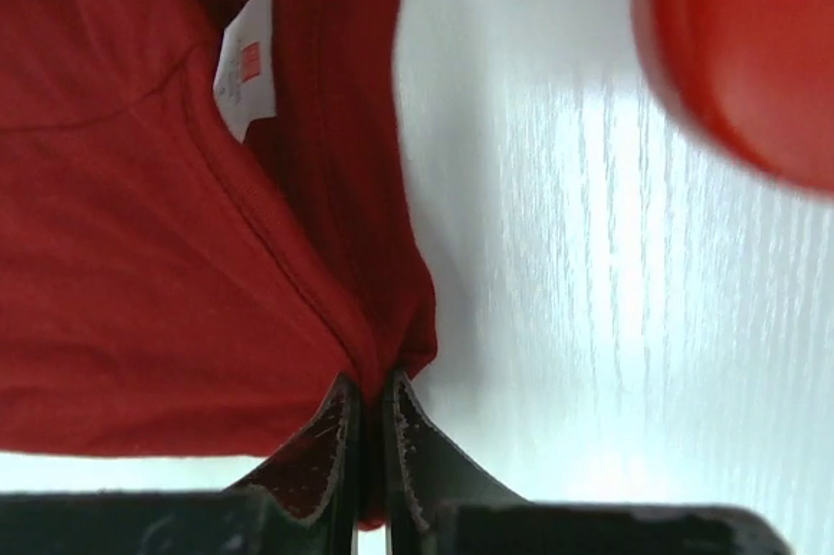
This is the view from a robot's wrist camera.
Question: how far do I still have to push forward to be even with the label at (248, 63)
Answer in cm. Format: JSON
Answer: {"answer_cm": 3.9}

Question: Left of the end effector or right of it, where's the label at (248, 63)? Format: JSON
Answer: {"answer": "left"}

